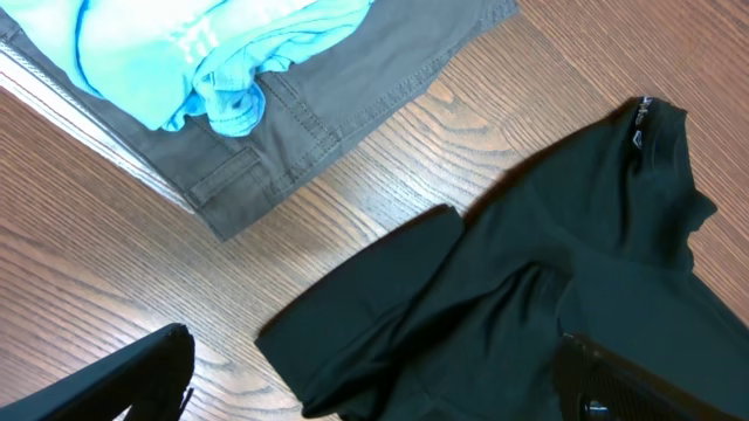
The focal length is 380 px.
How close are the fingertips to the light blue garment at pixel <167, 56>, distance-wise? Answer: 192 mm
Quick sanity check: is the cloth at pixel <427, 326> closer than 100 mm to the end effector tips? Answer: No
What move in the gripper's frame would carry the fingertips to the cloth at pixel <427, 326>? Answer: Right 43 mm, then down 152 mm, then forward 170 mm
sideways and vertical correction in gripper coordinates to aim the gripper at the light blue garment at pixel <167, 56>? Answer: Left 110 mm, then up 58 mm
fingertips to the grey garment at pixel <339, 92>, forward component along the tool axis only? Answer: 173 mm
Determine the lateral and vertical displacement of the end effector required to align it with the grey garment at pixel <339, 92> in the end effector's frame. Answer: Left 22 mm, then up 35 mm
